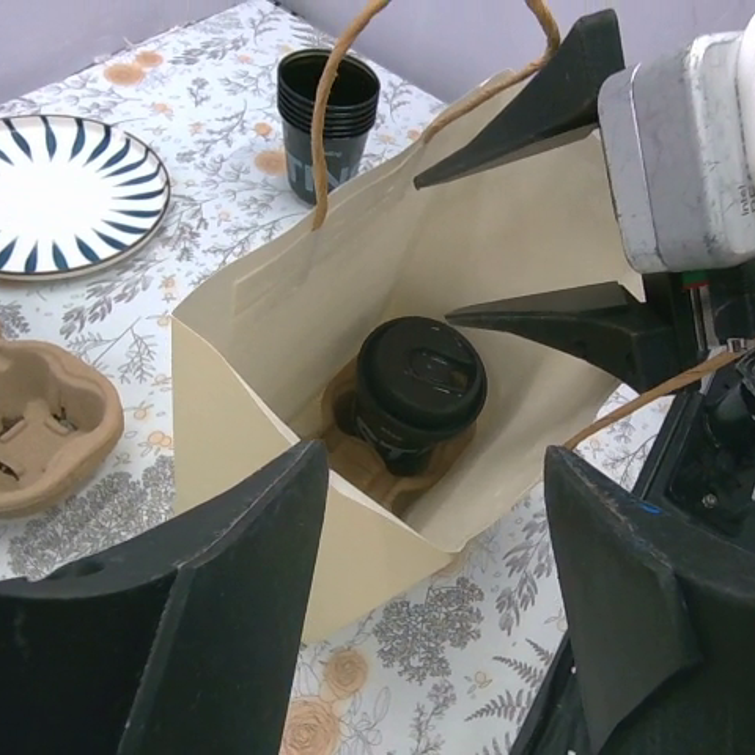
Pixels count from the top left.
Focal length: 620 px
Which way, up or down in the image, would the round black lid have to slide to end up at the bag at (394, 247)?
up
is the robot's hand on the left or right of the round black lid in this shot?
right
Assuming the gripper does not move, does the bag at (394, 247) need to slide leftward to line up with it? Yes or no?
no
